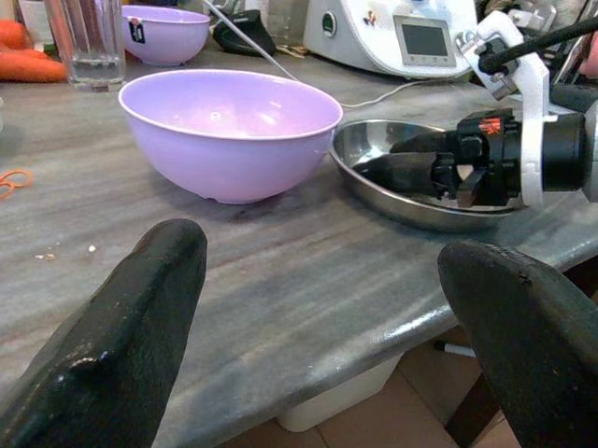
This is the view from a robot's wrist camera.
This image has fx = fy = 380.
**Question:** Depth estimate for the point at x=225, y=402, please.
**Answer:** 14.3 cm

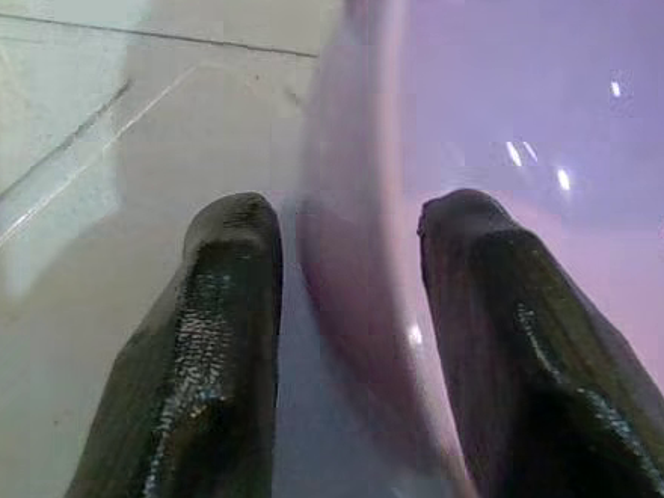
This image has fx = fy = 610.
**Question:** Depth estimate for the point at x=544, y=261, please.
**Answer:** 7.3 cm

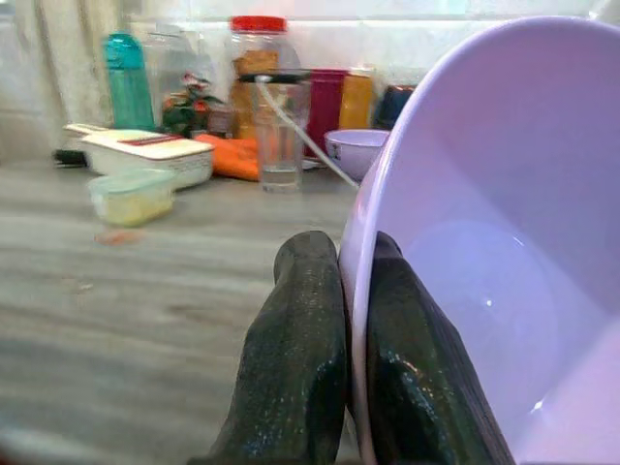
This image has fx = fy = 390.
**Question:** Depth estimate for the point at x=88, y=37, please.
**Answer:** 87.3 cm

